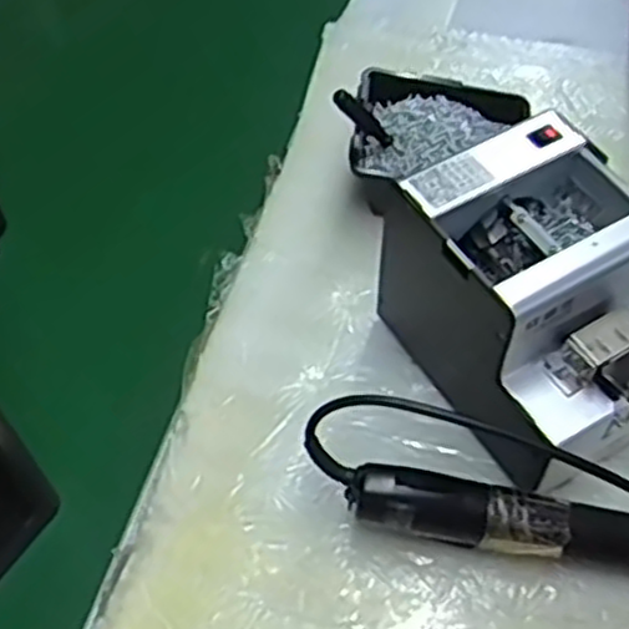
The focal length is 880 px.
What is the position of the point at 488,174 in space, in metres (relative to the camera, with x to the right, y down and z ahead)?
(0.108, -0.086, 0.552)

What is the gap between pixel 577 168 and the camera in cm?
57.6

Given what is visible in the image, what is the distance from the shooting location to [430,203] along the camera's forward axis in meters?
0.536

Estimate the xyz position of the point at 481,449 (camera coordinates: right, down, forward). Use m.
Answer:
(0.112, 0.090, 0.584)

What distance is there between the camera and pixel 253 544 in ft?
1.823

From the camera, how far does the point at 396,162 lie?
0.686 metres

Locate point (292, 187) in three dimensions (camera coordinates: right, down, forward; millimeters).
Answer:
(-19, -106, 751)

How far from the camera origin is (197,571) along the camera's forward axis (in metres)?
0.546

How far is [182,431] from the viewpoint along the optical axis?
1.999ft

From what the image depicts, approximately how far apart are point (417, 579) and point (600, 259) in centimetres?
22.3

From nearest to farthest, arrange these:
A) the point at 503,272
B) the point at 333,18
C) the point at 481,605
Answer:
the point at 481,605 → the point at 503,272 → the point at 333,18

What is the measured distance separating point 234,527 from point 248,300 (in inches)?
7.45

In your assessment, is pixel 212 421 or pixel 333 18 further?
pixel 333 18

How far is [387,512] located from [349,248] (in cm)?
25.3

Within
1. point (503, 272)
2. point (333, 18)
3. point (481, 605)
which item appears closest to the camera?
point (481, 605)

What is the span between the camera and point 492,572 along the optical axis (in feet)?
1.763

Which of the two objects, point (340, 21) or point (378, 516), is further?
point (340, 21)

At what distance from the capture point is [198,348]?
64.5 centimetres

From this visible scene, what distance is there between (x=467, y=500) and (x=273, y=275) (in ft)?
0.837

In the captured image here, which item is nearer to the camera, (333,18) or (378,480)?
(378,480)

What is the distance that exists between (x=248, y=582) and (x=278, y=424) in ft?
0.373

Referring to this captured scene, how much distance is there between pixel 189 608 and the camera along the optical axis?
0.529 metres

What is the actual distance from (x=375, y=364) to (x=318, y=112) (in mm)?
266
